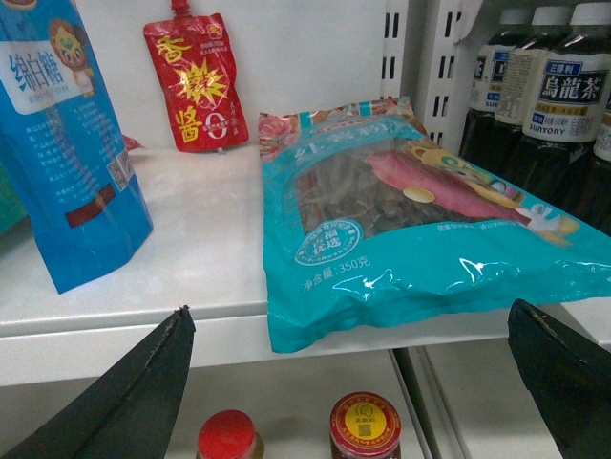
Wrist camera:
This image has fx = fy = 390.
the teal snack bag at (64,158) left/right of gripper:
left
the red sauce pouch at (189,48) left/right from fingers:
left 15.0 cm
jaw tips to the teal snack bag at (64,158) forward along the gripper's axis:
13.7 cm
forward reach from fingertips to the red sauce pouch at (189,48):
41.9 cm
